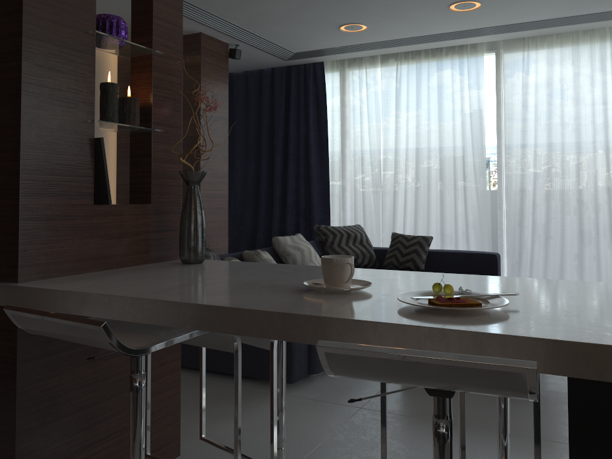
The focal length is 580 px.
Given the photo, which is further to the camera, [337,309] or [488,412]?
[488,412]

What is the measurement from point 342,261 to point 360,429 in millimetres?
1366

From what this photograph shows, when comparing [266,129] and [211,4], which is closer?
[211,4]

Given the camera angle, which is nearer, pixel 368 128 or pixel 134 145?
pixel 134 145

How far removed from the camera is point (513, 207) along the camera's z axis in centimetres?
572

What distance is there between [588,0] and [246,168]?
13.3 feet

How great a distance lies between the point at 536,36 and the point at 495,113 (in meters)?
0.83

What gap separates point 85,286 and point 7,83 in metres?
0.64

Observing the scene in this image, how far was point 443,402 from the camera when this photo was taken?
1235 mm

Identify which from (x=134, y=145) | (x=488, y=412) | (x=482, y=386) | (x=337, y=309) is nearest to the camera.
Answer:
(x=482, y=386)

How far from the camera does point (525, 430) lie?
259 centimetres

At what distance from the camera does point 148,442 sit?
72.0 inches

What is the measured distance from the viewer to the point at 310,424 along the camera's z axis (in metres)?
2.66

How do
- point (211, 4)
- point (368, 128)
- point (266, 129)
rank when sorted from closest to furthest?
point (211, 4)
point (368, 128)
point (266, 129)

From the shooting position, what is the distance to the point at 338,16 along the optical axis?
15.8 feet

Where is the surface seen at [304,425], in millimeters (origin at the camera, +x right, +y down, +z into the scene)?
(-8, 857, 2639)

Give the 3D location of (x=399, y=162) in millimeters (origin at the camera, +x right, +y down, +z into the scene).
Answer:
(1007, -722, 6214)

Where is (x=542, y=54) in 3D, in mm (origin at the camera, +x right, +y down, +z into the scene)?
(2297, -1691, 5517)

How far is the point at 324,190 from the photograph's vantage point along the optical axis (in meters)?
6.58

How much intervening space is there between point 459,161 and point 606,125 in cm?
138

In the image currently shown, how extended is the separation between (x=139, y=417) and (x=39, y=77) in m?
1.01

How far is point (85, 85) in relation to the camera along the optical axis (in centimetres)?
183

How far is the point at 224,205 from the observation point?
5.70 metres
